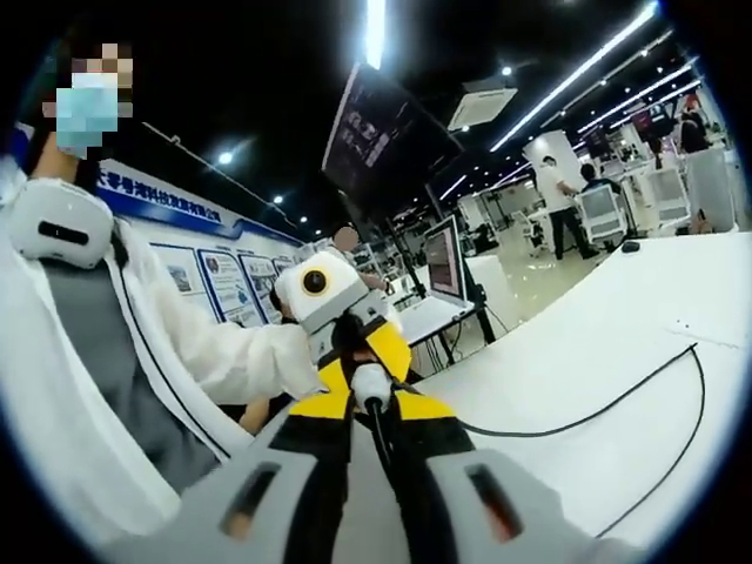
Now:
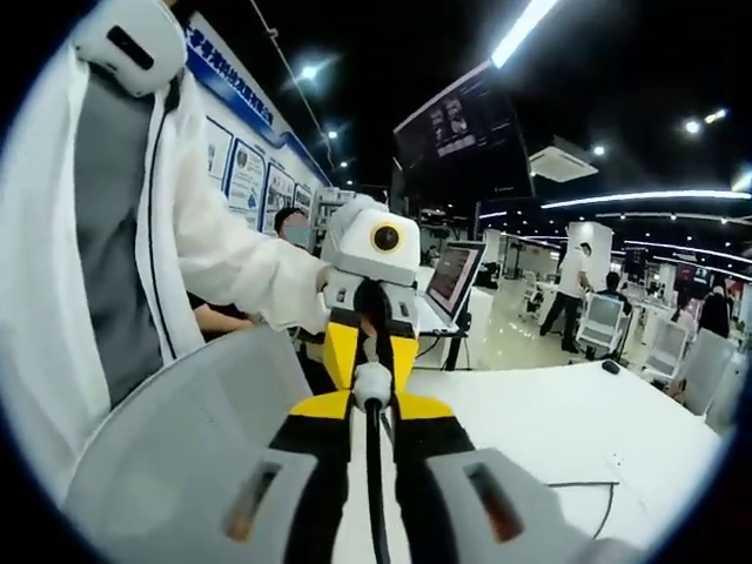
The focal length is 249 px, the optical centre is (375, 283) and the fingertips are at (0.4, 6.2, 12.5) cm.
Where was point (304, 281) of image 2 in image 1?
[297, 351]
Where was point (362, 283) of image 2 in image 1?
[335, 325]
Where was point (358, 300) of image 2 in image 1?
[336, 339]
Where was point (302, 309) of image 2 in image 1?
[307, 375]
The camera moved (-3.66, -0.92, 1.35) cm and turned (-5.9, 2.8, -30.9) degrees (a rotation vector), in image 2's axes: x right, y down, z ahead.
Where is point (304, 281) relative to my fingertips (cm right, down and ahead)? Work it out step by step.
Same point in image 1: (297, 351)
Lens distortion: too large to triangulate
Estimated depth ~ 31.8 cm
Right of the camera = (x - centre x) * depth / focal length = (304 - 375) * 31.8 / 249 = -9.1 cm
Down from the camera = (y - centre y) * depth / focal length = (281 - 283) * 31.8 / 249 = -0.3 cm
Offset = (right, down, depth) - fingertips = (-9.1, -0.3, 31.8) - (0.4, 6.2, 12.5) = (-9.5, -6.5, 19.3) cm
Between the fingers? no
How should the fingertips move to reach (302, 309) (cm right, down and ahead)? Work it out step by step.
Same point in image 1: (307, 375)
Lens distortion: too large to triangulate
Estimated depth ~ 32.5 cm
Right of the camera ~ -9.8 cm
Down from the camera ~ 3.5 cm
Offset = (right, down, depth) - fingertips = (-9.8, 3.5, 32.5) - (0.4, 6.2, 12.5) = (-10.2, -2.7, 20.0) cm
Between the fingers? no
